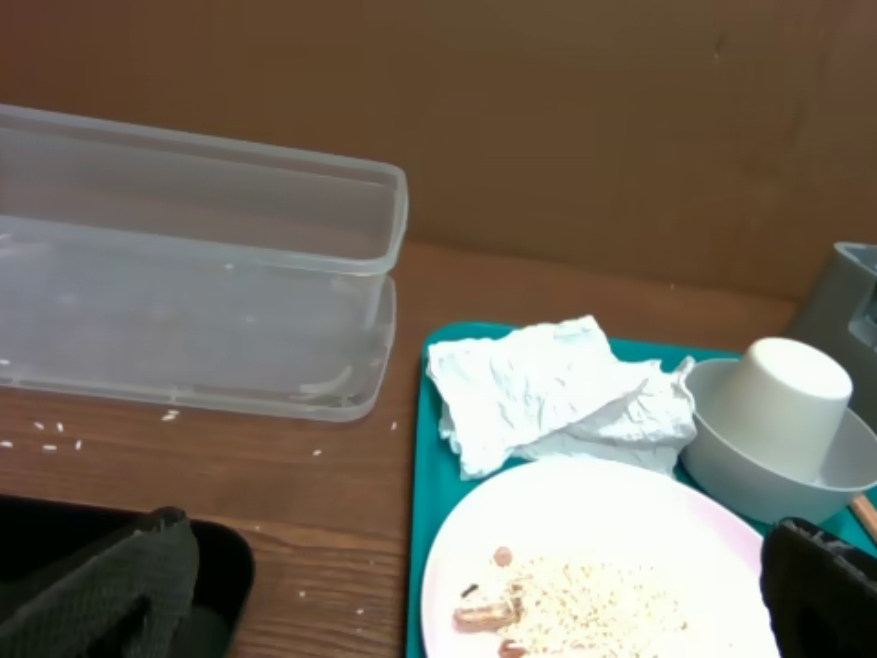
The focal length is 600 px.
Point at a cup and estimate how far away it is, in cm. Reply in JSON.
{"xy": [775, 410], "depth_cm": 32.4}
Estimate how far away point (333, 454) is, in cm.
33.1
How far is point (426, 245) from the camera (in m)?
0.606
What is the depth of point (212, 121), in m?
0.561
